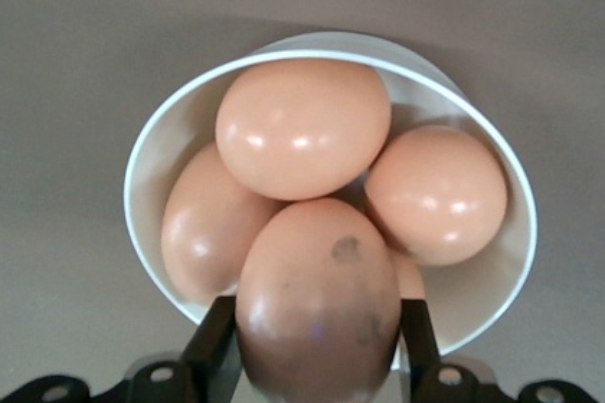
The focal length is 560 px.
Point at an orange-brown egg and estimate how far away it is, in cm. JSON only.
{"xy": [437, 196], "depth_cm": 15.0}
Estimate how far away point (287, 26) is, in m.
0.177
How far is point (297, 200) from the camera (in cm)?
15.7
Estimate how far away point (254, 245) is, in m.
0.148
